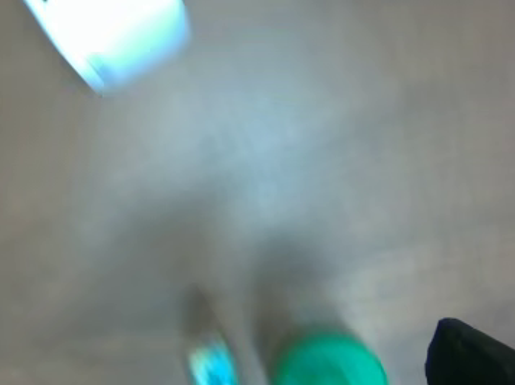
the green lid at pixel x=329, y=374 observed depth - 27 cm
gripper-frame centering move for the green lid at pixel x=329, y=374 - 8 cm to the right, 15 cm down
